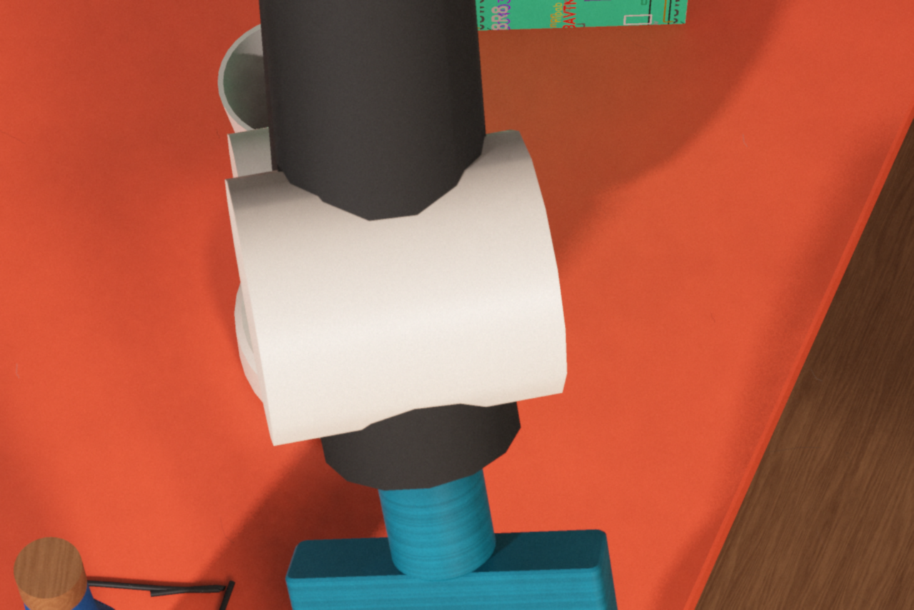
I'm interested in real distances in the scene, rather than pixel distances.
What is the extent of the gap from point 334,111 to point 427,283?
0.07m

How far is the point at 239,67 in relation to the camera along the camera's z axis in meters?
1.50

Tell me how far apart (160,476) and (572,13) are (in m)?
0.39

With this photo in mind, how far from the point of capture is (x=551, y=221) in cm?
152.3

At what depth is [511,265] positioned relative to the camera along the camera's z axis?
3.260 ft

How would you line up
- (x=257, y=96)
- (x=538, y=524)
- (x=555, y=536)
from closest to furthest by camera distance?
(x=555, y=536) < (x=538, y=524) < (x=257, y=96)

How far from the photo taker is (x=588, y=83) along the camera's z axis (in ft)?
5.17

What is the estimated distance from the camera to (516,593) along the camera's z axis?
1093 mm

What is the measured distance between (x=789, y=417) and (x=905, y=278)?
6.89 inches

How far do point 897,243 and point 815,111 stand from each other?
0.75 meters

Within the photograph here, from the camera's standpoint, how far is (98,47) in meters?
1.59

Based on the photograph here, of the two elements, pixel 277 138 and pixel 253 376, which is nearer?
pixel 277 138

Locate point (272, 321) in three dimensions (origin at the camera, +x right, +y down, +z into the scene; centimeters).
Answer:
(-6.9, 0.6, 98.4)

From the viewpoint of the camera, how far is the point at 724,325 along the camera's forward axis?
4.870ft

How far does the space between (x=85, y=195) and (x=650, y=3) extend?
1.167 feet

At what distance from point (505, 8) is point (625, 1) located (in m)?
0.07

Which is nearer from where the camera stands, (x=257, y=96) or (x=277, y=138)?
(x=277, y=138)

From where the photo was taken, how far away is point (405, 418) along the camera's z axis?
3.363ft

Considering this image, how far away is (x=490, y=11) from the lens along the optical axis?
158.2 centimetres

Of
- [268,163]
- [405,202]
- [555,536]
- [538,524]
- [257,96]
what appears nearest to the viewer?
[405,202]

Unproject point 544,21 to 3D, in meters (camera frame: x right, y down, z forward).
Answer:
(0.053, -0.171, 1.592)

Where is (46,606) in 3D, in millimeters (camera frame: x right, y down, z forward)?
(-179, 131, 1147)
